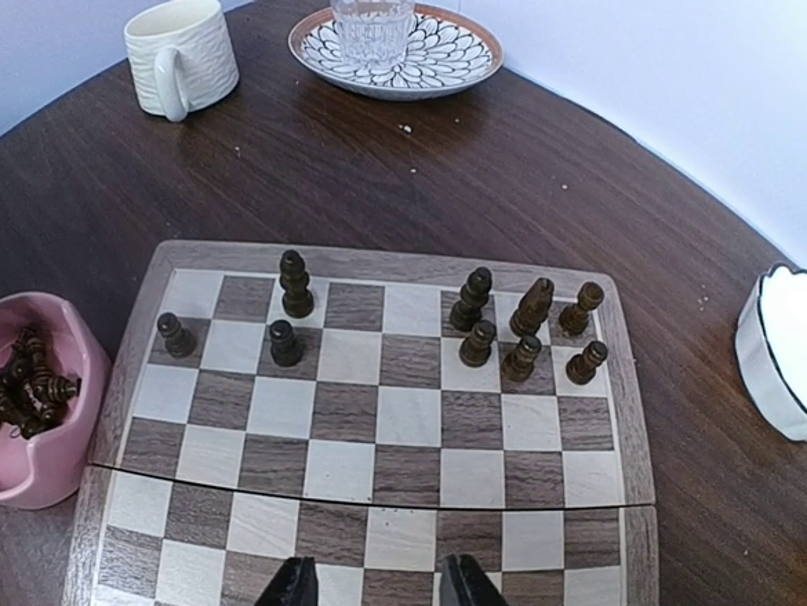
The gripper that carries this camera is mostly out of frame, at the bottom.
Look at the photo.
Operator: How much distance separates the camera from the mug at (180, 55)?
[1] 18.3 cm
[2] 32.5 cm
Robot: 2
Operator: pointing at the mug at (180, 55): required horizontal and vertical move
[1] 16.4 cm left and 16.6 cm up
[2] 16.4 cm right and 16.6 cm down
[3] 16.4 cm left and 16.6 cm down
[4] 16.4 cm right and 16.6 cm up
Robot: 1
